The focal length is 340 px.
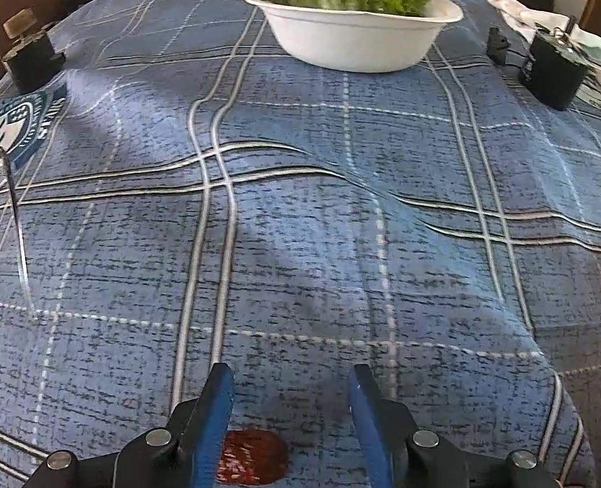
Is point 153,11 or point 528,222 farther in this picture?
point 153,11

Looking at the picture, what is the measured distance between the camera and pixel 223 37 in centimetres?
26.0

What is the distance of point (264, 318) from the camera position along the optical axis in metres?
0.134

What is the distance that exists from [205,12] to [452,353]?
0.381 metres

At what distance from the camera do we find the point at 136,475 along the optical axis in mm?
54

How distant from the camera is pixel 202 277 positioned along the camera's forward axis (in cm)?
14.3

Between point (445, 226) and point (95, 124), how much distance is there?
23.3cm

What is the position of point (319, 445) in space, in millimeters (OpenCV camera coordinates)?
(7, 73, 109)

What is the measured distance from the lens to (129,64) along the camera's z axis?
243 mm

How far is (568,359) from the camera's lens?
120 millimetres

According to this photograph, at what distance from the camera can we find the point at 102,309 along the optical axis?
13.5 centimetres

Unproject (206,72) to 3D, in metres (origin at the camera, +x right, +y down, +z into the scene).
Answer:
(-0.067, -0.129, 0.223)

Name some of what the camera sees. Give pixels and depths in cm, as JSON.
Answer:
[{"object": "blue cloth", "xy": [293, 232], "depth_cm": 14.4}]

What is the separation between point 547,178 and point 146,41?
356mm

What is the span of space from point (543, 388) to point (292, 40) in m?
0.236

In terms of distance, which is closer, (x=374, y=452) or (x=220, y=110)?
(x=374, y=452)

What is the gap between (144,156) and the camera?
0.182m

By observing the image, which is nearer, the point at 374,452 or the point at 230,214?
the point at 374,452
